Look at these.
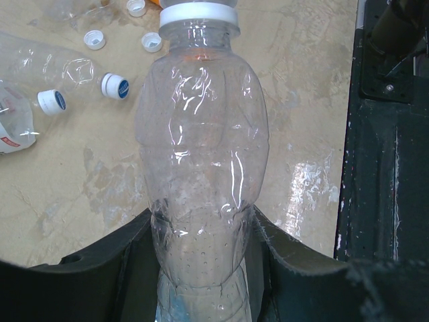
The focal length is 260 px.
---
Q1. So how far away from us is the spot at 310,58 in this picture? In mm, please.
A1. Approx. 395 millimetres

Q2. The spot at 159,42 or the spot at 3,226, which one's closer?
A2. The spot at 3,226

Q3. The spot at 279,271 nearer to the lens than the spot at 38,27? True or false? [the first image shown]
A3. True

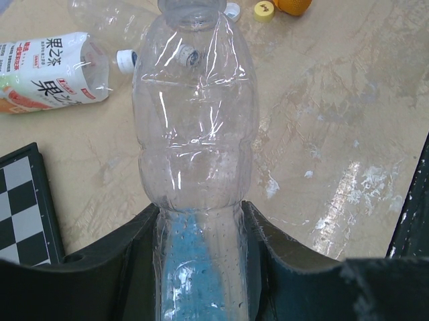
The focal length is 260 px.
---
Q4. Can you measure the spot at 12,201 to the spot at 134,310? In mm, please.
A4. Approx. 338 millimetres

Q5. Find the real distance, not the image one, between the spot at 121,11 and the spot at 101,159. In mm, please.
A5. Approx. 205 millimetres

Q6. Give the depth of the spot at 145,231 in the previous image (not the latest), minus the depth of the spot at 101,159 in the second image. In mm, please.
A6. -253 millimetres

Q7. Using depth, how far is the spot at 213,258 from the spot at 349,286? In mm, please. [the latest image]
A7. Approx. 67 millimetres

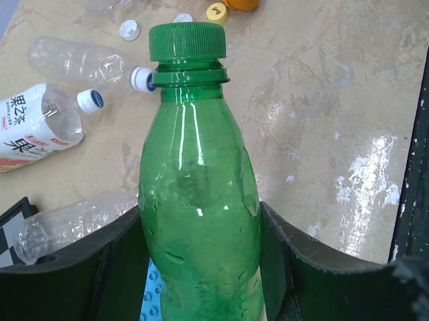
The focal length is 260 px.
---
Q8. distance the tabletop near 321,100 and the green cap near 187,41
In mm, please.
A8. Approx. 251 millimetres

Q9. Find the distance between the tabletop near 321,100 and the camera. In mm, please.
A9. Approx. 302 millimetres

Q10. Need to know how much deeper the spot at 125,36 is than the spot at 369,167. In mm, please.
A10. Approx. 132 millimetres

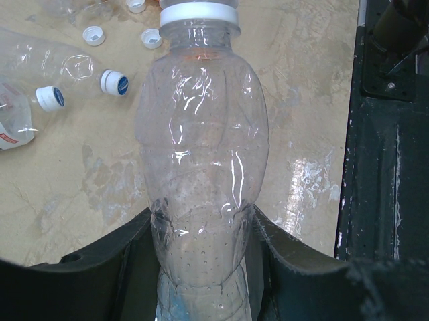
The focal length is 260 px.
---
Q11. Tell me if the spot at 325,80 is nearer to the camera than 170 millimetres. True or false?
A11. False

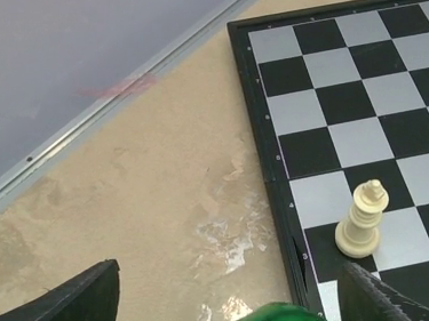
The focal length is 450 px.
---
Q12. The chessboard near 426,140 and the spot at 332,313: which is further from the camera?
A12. The chessboard near 426,140

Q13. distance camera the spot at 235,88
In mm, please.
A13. Approx. 359 millimetres

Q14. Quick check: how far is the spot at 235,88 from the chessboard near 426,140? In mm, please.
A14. Approx. 149 millimetres

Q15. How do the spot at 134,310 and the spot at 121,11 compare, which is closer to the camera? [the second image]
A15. The spot at 134,310

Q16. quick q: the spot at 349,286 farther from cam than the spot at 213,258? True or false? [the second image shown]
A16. False

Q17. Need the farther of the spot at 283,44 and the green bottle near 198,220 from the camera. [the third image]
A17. The spot at 283,44

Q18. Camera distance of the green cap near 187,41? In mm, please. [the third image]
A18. Approx. 89 millimetres

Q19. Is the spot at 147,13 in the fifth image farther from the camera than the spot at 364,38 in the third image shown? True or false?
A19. True

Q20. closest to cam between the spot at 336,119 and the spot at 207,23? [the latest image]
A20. The spot at 336,119

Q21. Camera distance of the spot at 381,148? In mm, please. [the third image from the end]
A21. Approx. 272 millimetres

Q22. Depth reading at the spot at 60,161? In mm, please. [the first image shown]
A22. Approx. 344 millimetres

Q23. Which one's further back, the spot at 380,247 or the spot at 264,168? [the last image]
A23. The spot at 264,168

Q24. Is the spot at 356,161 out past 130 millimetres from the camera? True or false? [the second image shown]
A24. True

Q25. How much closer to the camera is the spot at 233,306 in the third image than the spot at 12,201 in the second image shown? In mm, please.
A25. 212 millimetres

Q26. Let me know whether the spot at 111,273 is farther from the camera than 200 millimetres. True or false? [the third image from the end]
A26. False

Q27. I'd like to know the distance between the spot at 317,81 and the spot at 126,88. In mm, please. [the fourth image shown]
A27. Approx. 268 millimetres

